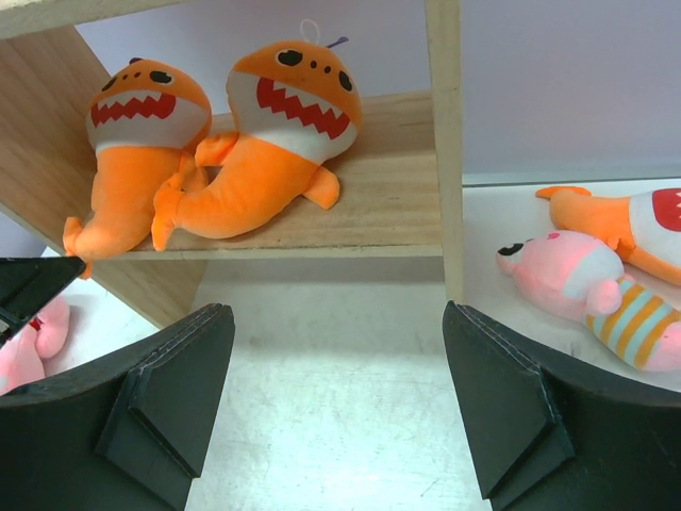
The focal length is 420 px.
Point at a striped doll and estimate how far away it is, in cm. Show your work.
Location: (566, 272)
Opposite edges: (581, 321), (620, 260)
Apparent size = sqrt((620 - 581)^2 + (321 - 260)^2) = 72 px
True size: about 7.3 cm
Distance = focal length * true size / apparent size = 420 * 7.3 / 72 = 42.6 cm
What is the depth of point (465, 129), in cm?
57.8
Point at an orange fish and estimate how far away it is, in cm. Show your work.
Location: (292, 91)
Opposite edges: (222, 238), (334, 53)
Apparent size = sqrt((334 - 222)^2 + (238 - 53)^2) = 216 px
True size: about 18.7 cm
Distance = focal length * true size / apparent size = 420 * 18.7 / 216 = 36.4 cm
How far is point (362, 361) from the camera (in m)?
0.51
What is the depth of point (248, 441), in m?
0.48
